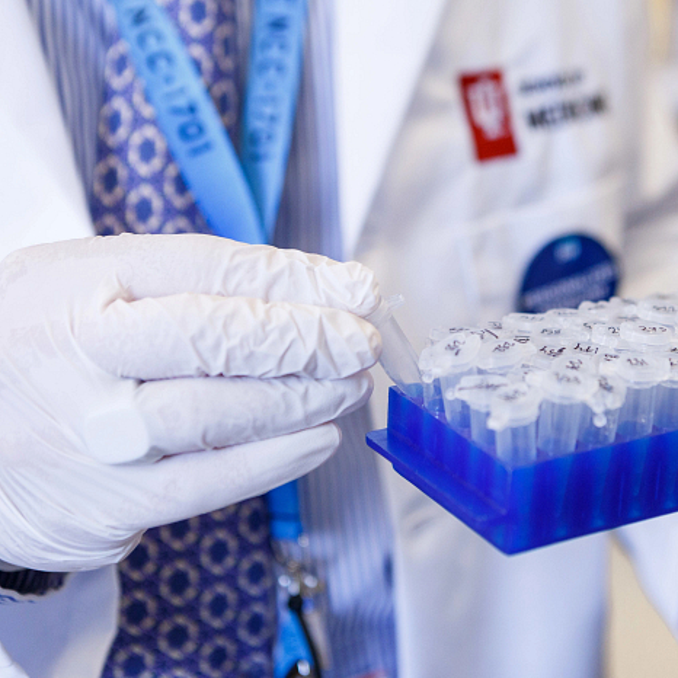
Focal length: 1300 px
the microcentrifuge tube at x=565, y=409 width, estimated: 0.6 inches
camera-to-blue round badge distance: 22.9 inches
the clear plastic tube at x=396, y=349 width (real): 0.4 inches
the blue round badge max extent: 1.8 inches
